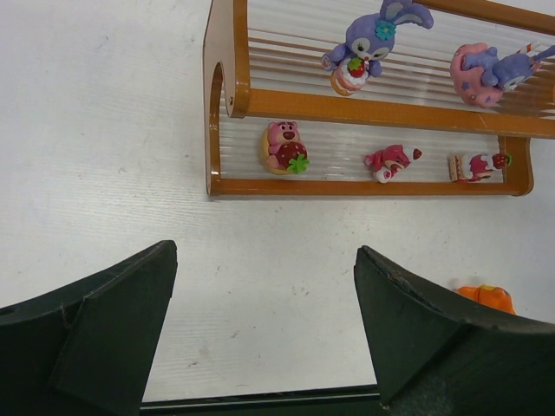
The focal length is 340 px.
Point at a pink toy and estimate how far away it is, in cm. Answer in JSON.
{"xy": [395, 158], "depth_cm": 41.8}
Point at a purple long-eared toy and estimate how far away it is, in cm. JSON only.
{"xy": [370, 35], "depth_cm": 23.8}
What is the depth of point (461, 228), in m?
0.509
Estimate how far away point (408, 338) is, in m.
0.088
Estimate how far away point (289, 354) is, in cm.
40.5
